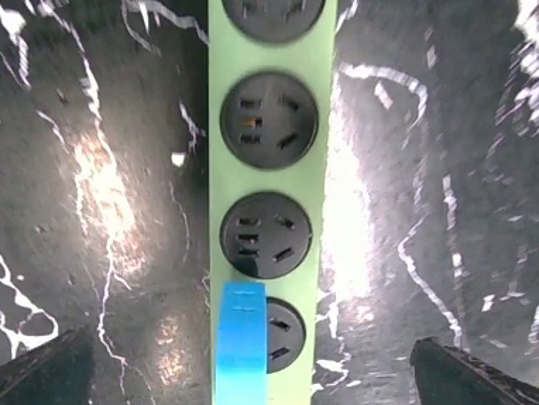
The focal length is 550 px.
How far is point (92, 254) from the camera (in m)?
0.25
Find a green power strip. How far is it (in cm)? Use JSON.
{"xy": [239, 57], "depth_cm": 19.6}
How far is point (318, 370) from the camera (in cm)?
28.0
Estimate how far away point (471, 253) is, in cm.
26.1
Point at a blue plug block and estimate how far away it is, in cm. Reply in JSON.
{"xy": [241, 337], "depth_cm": 17.6}
